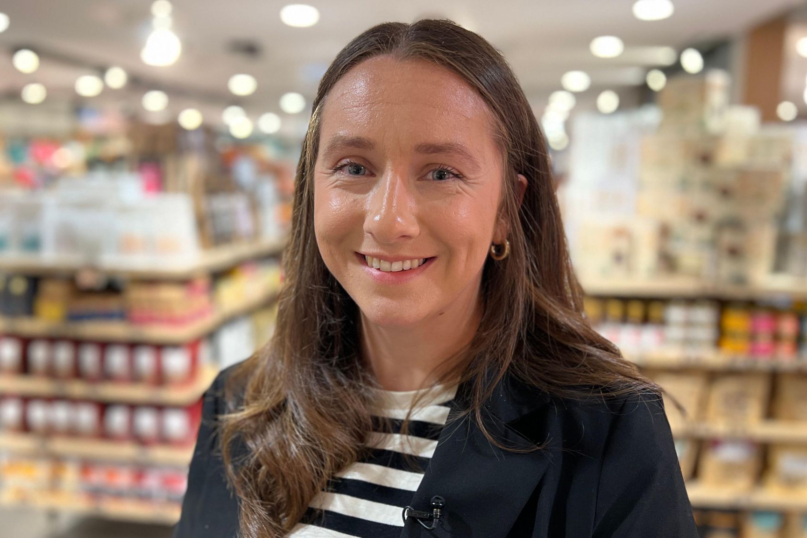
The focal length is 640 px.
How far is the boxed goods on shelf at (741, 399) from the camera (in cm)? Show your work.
Opposite edges: (707, 399), (767, 399)
True size ≈ 30.2 cm
Size in pixels = 767 - 707 = 60 px
Depth = focal length · true size / size in pixels = 640 · 30.2 / 60 = 322.1 cm
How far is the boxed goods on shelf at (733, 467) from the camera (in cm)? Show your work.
Opposite edges: (699, 464), (760, 464)
True size ≈ 31.0 cm
Size in pixels = 760 - 699 = 61 px
Depth = focal length · true size / size in pixels = 640 · 31.0 / 61 = 325.2 cm
